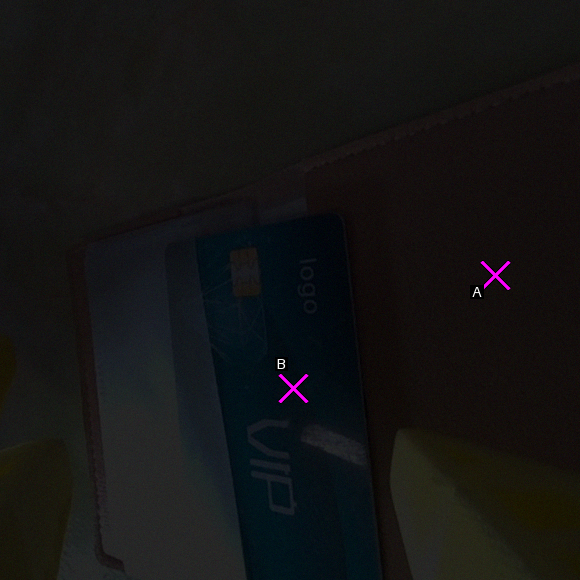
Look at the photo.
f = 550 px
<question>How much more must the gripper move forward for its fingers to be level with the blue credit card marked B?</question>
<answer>1.2 inches</answer>
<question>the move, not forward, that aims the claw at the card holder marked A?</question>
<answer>1.9 inches to the right, 1.0 inches up</answer>
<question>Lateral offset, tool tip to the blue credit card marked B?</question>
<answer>0.6 inches to the right</answer>
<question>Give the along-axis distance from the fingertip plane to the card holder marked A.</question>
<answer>0.8 inches</answer>
